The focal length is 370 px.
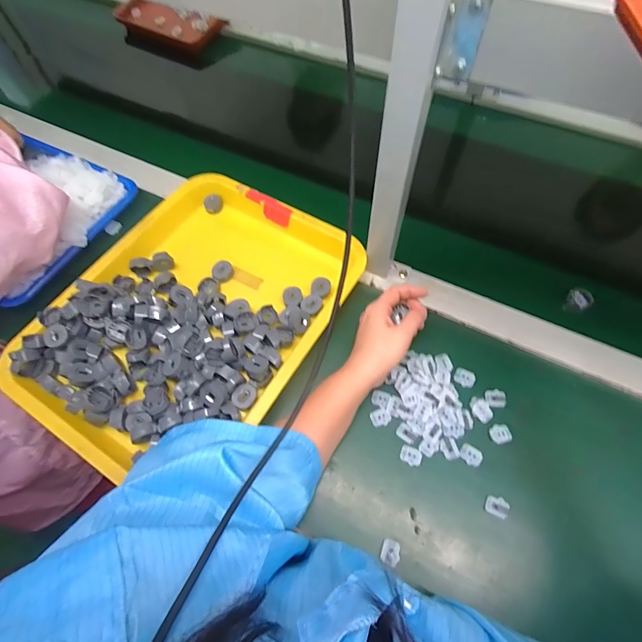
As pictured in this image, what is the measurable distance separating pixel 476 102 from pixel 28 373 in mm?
830

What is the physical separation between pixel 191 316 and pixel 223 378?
0.09 meters

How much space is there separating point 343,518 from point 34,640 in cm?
25.1

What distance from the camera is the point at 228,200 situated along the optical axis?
1.853 feet

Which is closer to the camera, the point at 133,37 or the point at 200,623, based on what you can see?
the point at 200,623

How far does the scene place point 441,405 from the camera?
1.341ft

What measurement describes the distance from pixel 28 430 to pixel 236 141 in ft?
2.90

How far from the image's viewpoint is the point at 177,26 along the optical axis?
80.8cm

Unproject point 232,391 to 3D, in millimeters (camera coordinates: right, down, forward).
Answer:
(-99, 79, 415)

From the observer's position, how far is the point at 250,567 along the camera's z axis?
249mm

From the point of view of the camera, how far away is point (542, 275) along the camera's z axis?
743mm

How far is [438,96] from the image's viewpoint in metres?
0.72

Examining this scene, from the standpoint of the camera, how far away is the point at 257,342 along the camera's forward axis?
0.44 metres

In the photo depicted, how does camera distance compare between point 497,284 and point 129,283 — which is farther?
point 497,284

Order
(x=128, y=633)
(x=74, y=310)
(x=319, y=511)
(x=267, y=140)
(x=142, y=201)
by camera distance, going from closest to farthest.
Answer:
(x=128, y=633)
(x=319, y=511)
(x=74, y=310)
(x=142, y=201)
(x=267, y=140)

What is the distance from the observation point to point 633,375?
0.43 m

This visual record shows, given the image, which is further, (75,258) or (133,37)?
(133,37)

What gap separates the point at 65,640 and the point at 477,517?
0.34 metres

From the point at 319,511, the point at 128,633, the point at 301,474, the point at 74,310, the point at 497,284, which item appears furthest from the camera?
the point at 497,284

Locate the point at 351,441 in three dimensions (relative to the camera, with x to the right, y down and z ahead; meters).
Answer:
(0.033, 0.132, 0.406)

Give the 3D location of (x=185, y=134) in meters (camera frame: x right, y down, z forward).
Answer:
(-0.386, -0.530, 1.054)

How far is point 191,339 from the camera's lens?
1.377ft

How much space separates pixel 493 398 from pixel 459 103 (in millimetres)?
598
